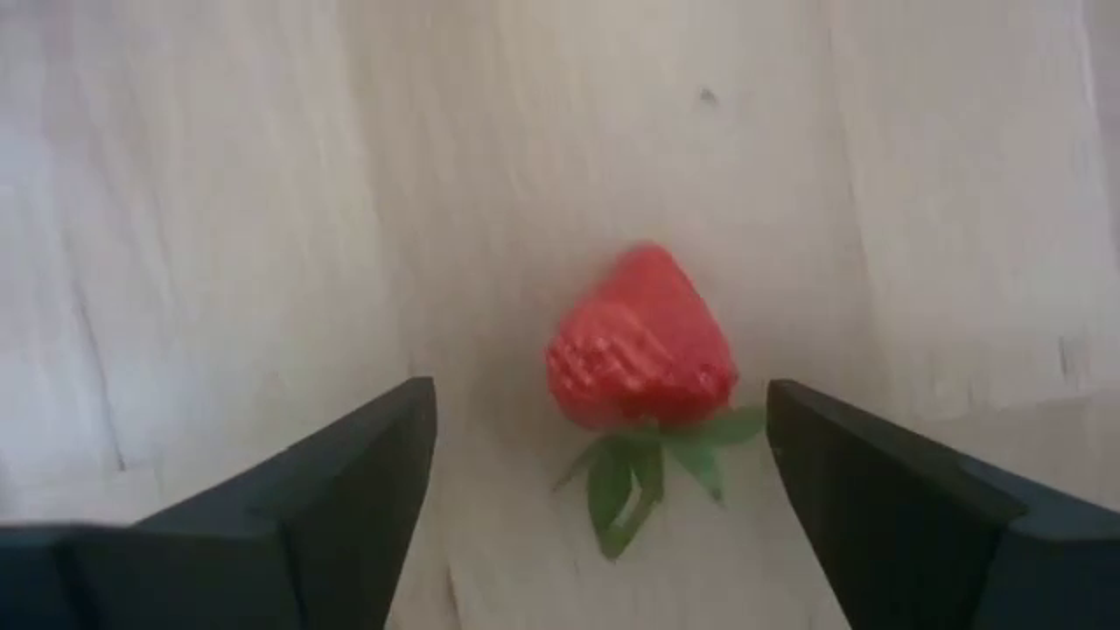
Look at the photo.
Q1. Any idea how wide the red strawberry at x=639, y=352 is? A rough figure will do.
A1. 3 centimetres

Q2. How much distance separates the camera from the red strawberry at x=639, y=352? A rough figure will do.
A2. 9 centimetres

